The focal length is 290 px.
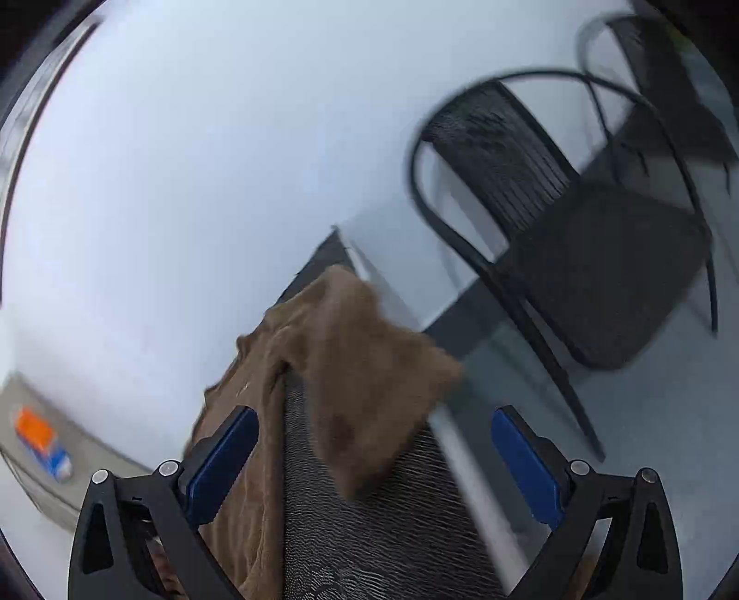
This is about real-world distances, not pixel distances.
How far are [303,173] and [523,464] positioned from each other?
2.235 feet

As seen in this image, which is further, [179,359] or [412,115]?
[179,359]

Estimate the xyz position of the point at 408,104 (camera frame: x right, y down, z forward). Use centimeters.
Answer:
(8.9, -52.8, 54.8)

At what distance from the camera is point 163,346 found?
29.54 inches

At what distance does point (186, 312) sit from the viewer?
0.713 metres

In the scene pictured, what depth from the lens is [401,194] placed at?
2.222ft

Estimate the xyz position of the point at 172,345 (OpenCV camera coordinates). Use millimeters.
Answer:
(-641, 80, 756)

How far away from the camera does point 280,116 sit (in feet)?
1.649

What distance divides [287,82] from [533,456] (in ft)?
2.434

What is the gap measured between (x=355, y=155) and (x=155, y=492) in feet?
2.310

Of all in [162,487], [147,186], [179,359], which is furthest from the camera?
[179,359]

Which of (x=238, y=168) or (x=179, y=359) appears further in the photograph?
(x=179, y=359)

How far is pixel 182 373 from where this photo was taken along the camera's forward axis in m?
0.822

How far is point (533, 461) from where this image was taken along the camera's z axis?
0.234 ft

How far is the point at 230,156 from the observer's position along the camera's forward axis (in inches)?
20.70

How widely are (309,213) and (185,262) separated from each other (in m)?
0.361

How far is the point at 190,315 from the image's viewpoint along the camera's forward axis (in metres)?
0.719
